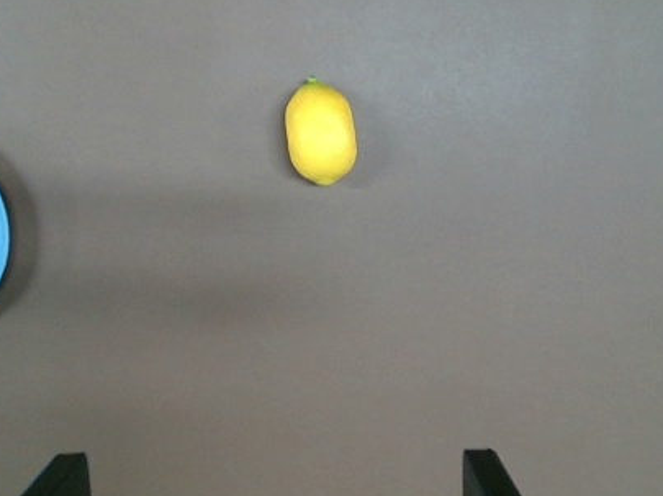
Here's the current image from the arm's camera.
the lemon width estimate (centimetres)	6.1
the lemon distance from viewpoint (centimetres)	52.9
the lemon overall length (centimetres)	9.6
